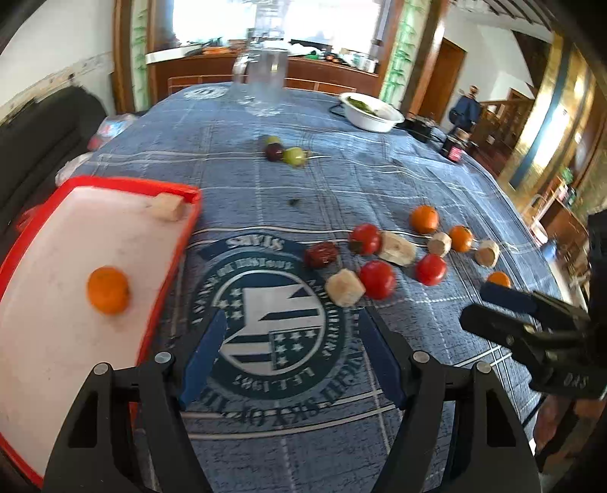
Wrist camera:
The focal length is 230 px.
Query: Is the dark red fruit at (321, 255) narrow enough to fit in the gripper, which opens to 5cm? Write 1 for yes and 0 for no.
Result: 1
Query: For the dark red fruit at (321, 255) to end up at the red tray at (170, 266), does it shift right or left?
Result: Left
Query: quick one: does the pale chunk move right or left to get to the dark red fruit at (321, 255)?
Result: Right
